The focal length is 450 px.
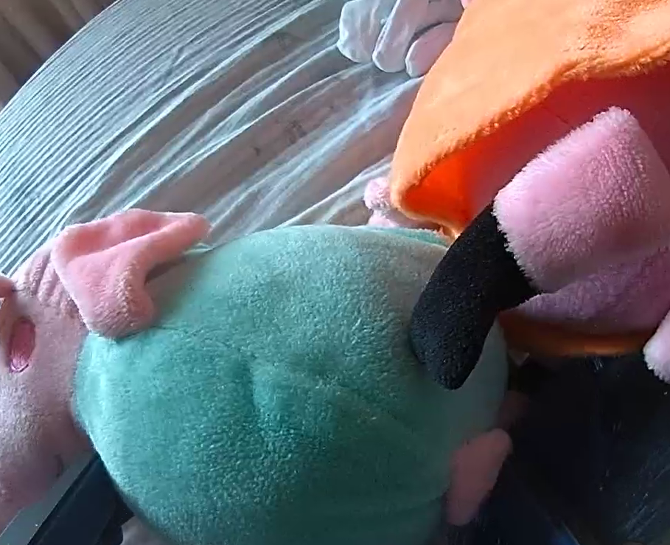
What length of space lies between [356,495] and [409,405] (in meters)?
0.020

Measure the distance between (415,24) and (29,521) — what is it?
23.4cm

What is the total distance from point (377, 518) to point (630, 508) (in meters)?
0.103

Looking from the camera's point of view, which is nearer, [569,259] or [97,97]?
[569,259]

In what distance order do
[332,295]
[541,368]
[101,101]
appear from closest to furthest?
1. [332,295]
2. [541,368]
3. [101,101]

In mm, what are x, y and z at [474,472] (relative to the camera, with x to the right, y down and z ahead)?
(30, 42, 87)

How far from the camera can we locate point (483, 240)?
0.236 ft

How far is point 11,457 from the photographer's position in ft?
0.325

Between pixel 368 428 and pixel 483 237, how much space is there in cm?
3.9

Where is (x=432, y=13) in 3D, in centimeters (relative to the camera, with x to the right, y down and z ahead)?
(4.8, -12.7, 19.3)

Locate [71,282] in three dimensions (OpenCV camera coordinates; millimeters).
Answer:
(-63, 1, 96)

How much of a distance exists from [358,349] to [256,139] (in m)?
0.153

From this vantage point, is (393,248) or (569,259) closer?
(569,259)

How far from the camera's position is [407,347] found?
8.3 centimetres

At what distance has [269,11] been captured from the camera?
0.843 ft

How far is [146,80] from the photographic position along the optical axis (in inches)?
9.94

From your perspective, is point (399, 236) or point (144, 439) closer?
point (144, 439)

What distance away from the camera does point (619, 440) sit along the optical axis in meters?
0.121

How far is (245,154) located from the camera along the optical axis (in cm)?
20.4

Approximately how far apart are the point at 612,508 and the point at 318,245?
12.8cm

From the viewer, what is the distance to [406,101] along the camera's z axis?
0.637 ft

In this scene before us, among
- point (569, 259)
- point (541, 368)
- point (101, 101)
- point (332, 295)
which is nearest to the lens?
point (569, 259)

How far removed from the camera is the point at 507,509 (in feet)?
0.302
